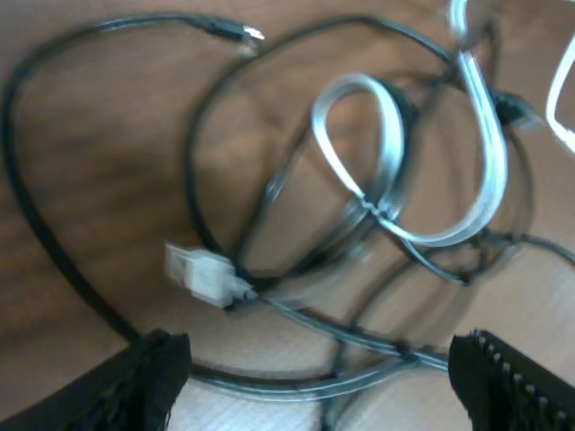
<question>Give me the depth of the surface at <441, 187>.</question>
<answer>0.220 m</answer>
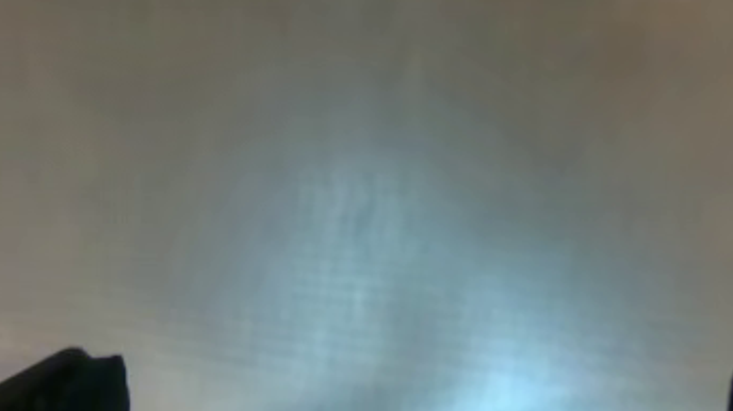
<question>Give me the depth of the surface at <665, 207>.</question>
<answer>0.286 m</answer>
